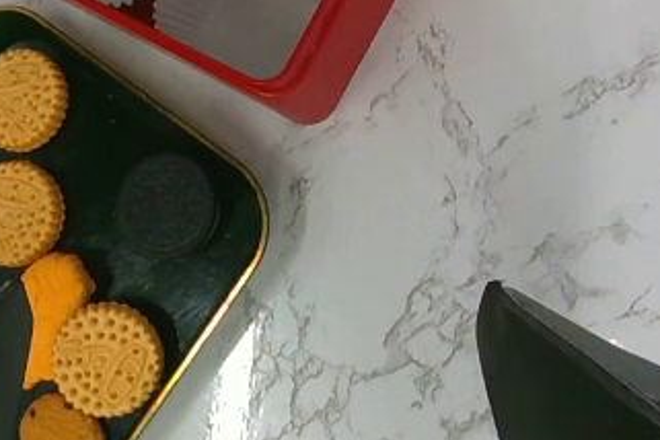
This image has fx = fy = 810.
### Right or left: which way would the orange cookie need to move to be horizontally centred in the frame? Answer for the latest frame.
right

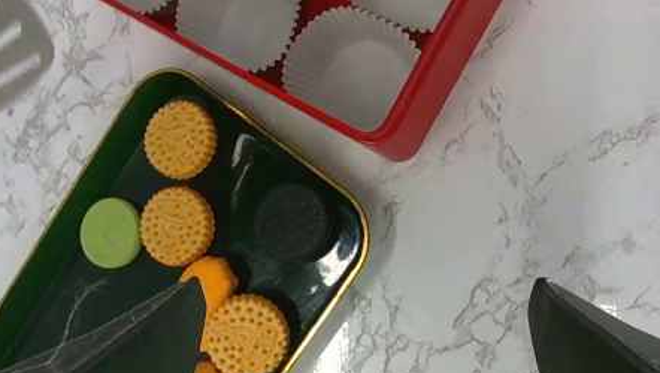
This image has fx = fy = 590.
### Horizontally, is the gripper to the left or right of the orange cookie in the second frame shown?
right

